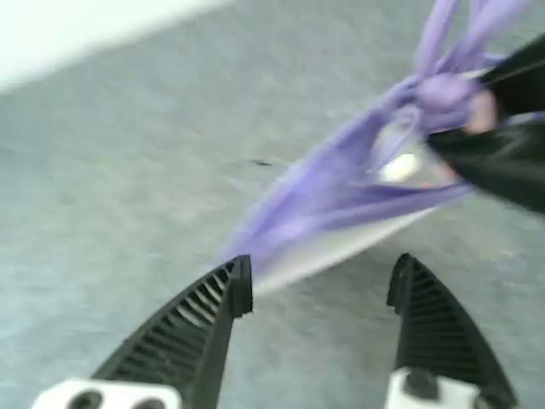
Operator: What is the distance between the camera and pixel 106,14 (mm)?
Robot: around 443 mm
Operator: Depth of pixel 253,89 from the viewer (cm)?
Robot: around 40.8 cm
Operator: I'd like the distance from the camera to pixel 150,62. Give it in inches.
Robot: around 17.3 in
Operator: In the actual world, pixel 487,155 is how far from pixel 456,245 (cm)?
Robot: around 23.2 cm
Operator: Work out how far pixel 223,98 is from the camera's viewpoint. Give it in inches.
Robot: around 16.1 in
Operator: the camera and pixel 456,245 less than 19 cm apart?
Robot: no
